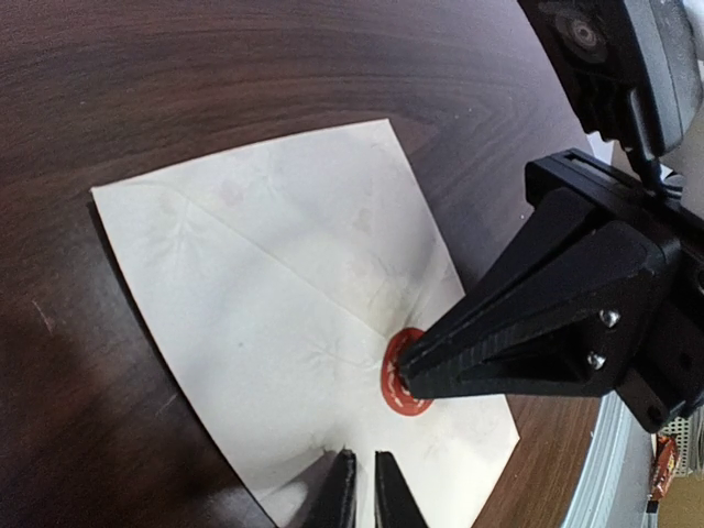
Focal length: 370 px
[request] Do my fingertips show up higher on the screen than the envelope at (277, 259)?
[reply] nope
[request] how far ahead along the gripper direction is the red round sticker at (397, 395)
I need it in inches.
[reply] 1.0in
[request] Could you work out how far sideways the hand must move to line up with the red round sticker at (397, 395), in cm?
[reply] right 1.0cm
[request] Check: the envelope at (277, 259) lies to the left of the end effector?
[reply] yep
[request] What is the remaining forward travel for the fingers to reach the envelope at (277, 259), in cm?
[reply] 2.5cm
